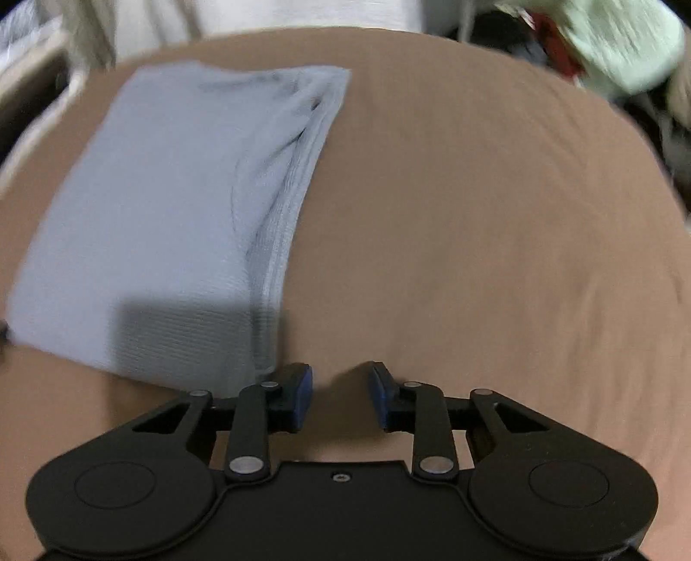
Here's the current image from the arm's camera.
[request] depth from camera for the surface at 151,210
No need to be exact.
[reply] 17 cm
[request] Is the surface at 259,211 nearer than 7.3 cm to the camera or not? (Y/N)
[reply] N
[request] Estimate the camera's range to the surface at 560,206. No need to be exact.
[reply] 20 cm
